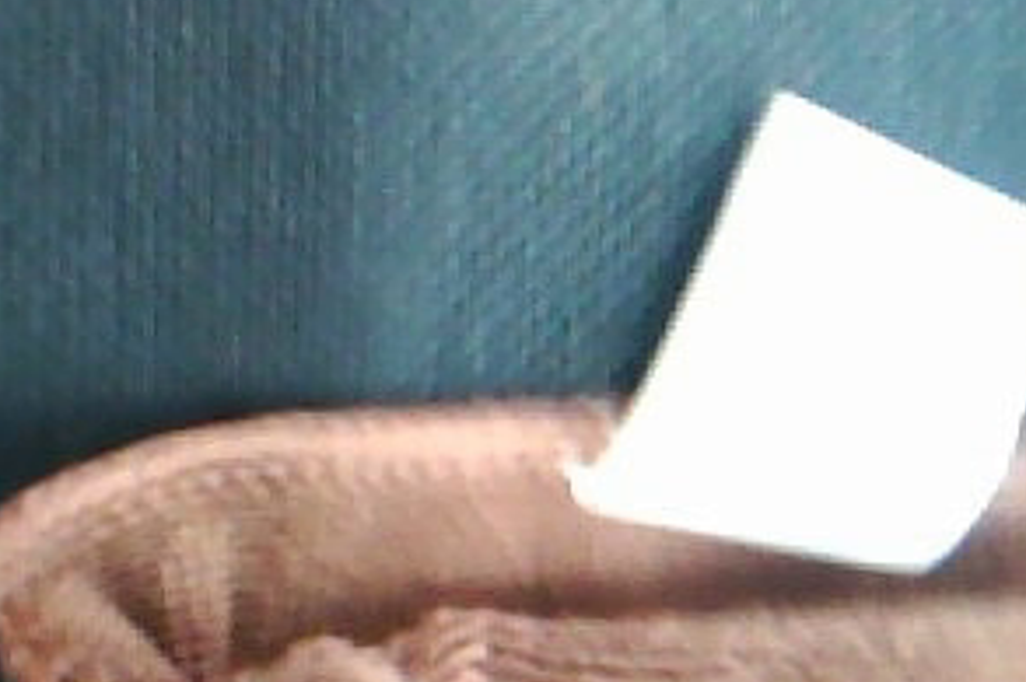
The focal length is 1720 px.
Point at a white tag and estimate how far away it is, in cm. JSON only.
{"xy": [831, 403], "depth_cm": 13.1}
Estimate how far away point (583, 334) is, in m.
0.126
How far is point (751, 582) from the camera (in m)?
0.133
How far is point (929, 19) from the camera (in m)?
0.130
